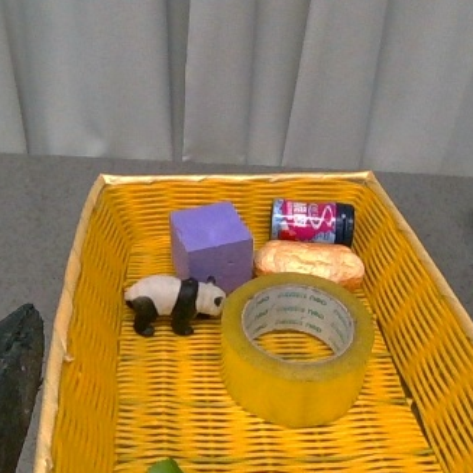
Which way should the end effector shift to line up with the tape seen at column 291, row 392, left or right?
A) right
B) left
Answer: A) right
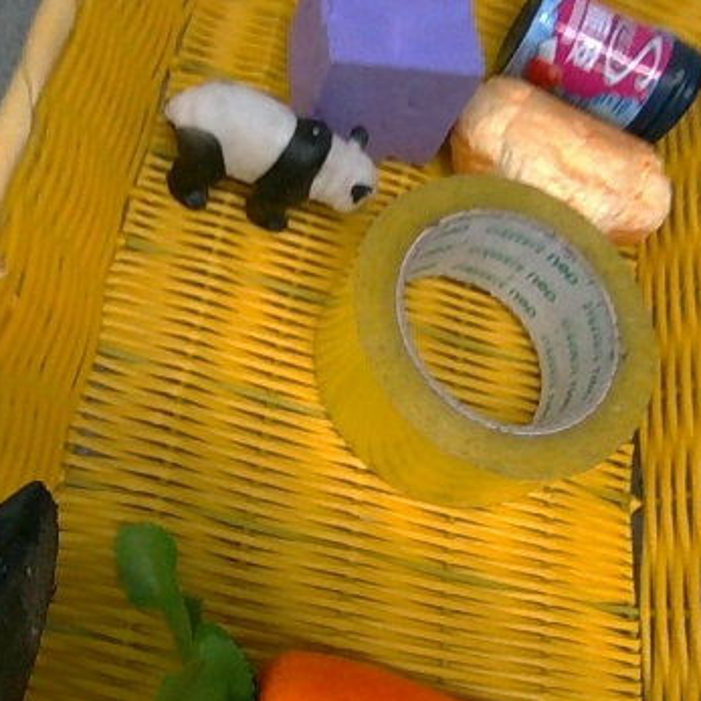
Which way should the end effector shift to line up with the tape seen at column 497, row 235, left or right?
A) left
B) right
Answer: B) right
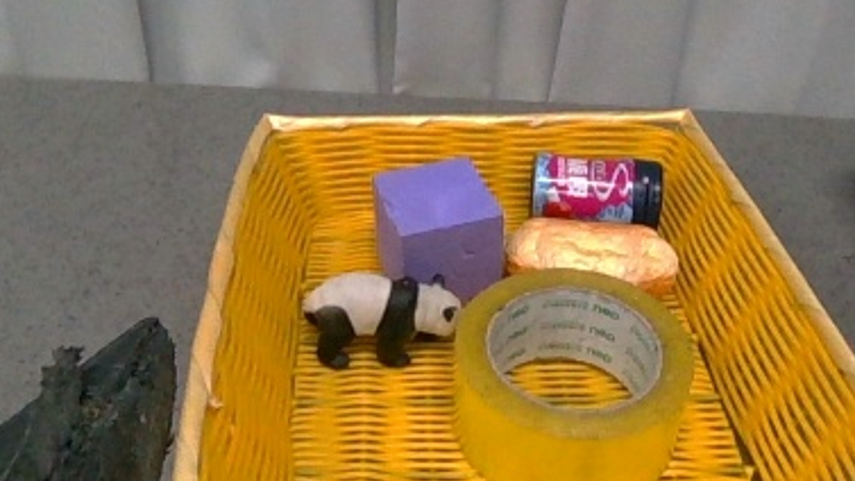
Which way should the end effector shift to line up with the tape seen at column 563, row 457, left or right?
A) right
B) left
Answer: A) right
